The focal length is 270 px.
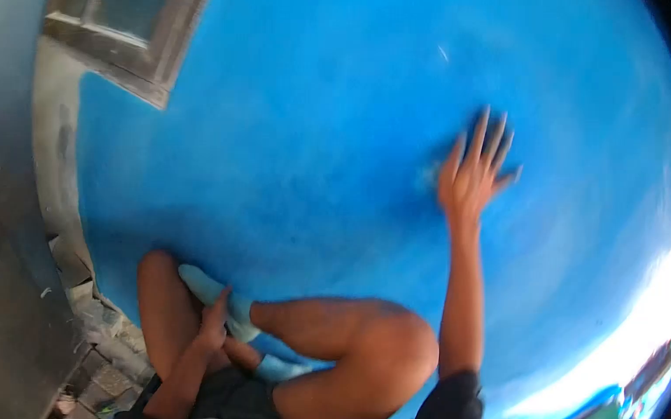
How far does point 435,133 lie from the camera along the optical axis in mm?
368

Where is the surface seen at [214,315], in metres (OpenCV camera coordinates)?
(-0.236, 0.215, 0.467)

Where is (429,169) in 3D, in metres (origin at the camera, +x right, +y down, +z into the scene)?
(0.146, -0.060, 0.394)

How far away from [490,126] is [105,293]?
1.330 m

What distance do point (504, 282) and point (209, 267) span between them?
2.122 ft

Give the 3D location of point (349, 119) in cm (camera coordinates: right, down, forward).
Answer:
(2.4, -13.4, 38.7)

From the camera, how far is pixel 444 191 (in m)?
0.384

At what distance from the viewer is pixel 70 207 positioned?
0.590 m

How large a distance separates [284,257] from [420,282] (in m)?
0.269

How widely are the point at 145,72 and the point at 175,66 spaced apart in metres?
0.078

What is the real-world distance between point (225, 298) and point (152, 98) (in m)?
0.440

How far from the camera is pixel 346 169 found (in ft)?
1.386

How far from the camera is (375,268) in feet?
1.597

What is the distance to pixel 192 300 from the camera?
48.0 cm

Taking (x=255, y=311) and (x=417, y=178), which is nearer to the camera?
(x=417, y=178)

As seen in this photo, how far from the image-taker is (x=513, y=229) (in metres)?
0.408

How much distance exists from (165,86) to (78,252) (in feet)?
2.734

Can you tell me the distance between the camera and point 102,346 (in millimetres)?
633

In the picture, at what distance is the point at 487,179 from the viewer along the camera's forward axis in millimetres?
368
